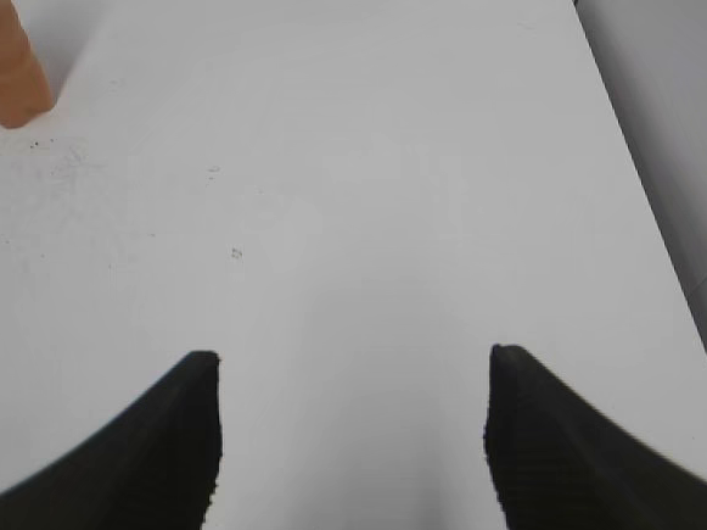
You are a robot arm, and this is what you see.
Input: Looking at this frame, how far are the fingertips from the bottle at 3,61 in centimeters? Just the number.
Output: 43.9
